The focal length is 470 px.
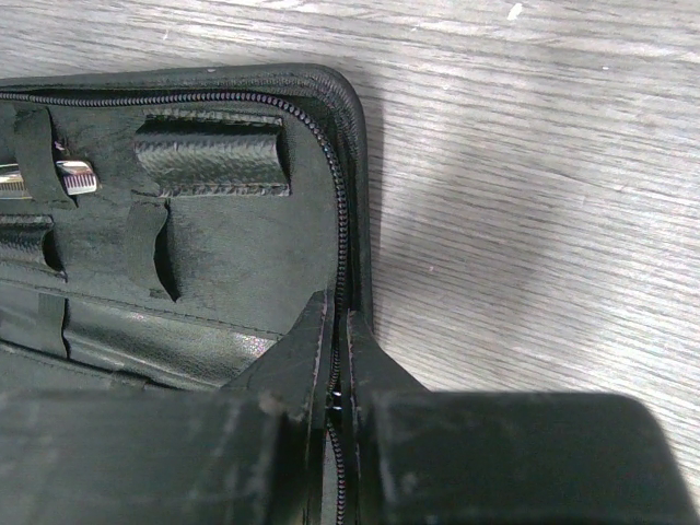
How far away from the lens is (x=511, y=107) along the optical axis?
0.12m

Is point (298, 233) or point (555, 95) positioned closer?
point (555, 95)

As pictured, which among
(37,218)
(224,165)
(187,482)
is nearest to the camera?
(187,482)

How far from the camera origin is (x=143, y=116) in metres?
0.16

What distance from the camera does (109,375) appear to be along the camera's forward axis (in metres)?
0.21

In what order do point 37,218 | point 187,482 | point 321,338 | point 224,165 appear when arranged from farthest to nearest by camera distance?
point 37,218 → point 224,165 → point 321,338 → point 187,482

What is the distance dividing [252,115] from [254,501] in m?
0.13

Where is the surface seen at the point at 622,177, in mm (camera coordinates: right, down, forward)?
(69, -22, 120)

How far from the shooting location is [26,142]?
0.18m

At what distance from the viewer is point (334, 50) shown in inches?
5.49

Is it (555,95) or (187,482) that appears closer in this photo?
(187,482)

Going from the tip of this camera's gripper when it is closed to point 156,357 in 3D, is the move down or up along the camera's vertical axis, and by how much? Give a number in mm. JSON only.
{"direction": "down", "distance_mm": 23}

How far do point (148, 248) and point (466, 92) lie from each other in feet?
0.41

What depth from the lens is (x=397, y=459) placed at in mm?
32

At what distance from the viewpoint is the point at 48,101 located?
17.2cm

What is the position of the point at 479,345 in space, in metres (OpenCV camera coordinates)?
(0.041, 0.026, 0.148)

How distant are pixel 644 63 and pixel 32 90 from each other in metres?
0.20

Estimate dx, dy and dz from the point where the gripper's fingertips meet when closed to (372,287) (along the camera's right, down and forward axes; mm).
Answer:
(11, -9, 8)

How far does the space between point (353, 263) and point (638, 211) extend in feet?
0.26

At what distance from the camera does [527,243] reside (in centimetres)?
13.4

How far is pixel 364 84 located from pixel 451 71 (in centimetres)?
2.5

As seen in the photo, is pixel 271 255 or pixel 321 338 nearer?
pixel 321 338

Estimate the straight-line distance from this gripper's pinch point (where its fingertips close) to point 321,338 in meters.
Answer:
0.04

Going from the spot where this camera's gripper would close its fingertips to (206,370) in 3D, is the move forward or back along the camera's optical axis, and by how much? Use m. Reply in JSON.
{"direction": "forward", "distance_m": 0.042}

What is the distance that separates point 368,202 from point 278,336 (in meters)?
0.06

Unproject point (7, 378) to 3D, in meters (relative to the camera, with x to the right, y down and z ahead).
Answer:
(-0.174, 0.059, 0.236)

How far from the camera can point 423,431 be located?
33 mm
